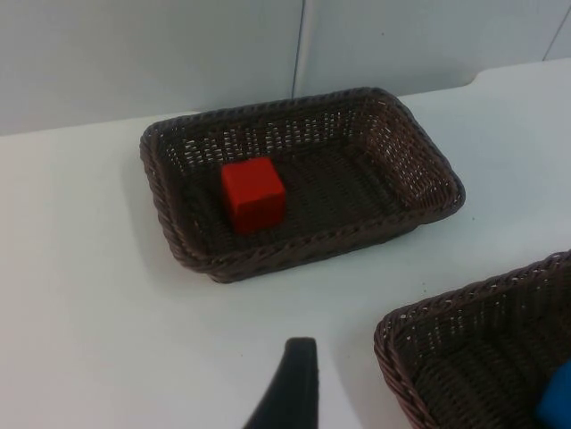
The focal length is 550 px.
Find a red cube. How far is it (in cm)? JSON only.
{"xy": [252, 188], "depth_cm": 51.5}
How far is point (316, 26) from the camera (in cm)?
64.5
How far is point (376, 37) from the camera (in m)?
0.69
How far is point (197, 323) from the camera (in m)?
0.50
